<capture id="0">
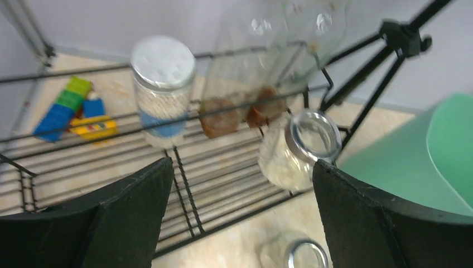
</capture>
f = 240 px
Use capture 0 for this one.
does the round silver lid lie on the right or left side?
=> Left.
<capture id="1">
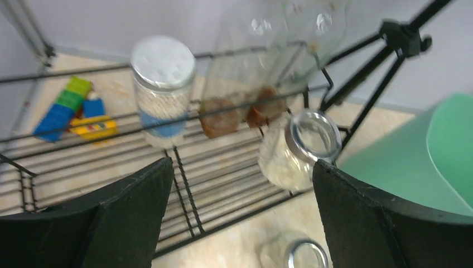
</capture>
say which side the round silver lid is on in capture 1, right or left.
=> Left.
